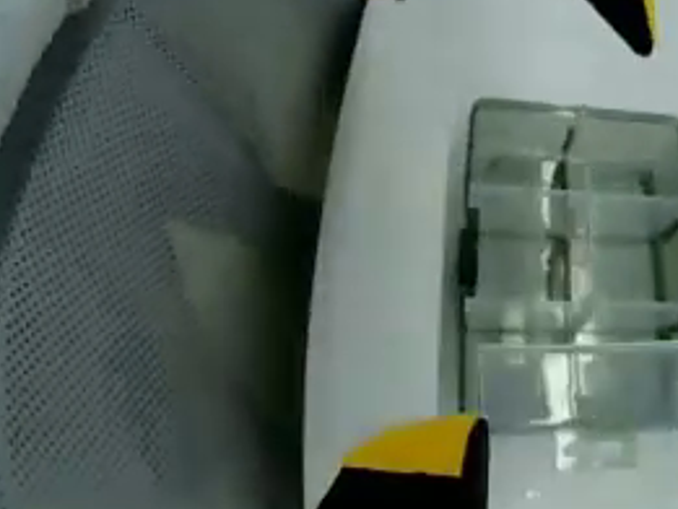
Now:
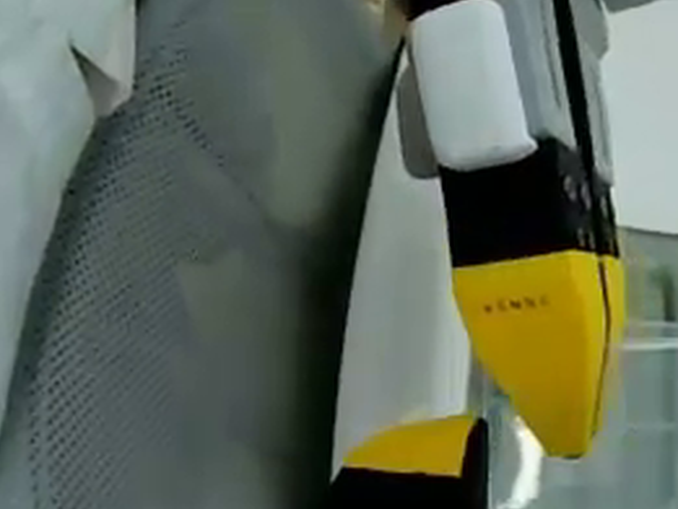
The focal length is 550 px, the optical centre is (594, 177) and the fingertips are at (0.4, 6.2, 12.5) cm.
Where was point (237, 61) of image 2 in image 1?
out of view
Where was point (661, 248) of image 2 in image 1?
[633, 132]
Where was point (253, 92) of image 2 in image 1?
[219, 18]
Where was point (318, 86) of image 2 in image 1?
[284, 14]
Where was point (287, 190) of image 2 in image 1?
[254, 109]
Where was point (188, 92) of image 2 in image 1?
[154, 18]
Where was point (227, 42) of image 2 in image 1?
out of view
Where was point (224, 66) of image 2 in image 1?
out of view
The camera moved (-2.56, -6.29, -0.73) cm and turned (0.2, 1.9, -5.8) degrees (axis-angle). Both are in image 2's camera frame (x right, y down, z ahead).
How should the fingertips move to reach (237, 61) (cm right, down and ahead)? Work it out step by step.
In image 1: out of view, so can't triangulate
Depth ≈ 21.7 cm
Right of the camera ≈ -16.9 cm
Down from the camera ≈ -5.5 cm
From the fingertips = (right, down, depth) - fingertips = (-16.9, -5.5, 21.7) - (0.4, 6.2, 12.5) = (-17.3, -11.7, 9.2) cm
Between the fingers? no
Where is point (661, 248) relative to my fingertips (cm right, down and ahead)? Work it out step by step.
In image 1: (633, 132)
Lens distortion: small
Without the rotation = (633, 132) rotated by (-0.2, -1.9, 5.8) degrees = (619, 137)
Shift in y = 137 - 248 = -111 px
Pixels from centre = 137 - 177 = -40 px
Depth = (focal length × move down - pixels from centre × move ahead) / shift = (550 × (-6.29) - (-40) × (-0.73)) / (-111) = (-3459.5 - 29.2) / (-111) = -3488.7 / (-111) = 31.4 cm
Right of the camera = (x - centre x) × depth / focal length = (661 - 594) × 31.4 / 550 = 3.8 cm
Down from the camera = (y - centre y) × depth / focal length = (248 - 177) × 31.4 / 550 = 4.1 cm
From the fingertips = (right, down, depth) - fingertips = (3.8, 4.1, 31.4) - (0.4, 6.2, 12.5) = (3.4, -2.1, 18.9) cm
Between the fingers? no
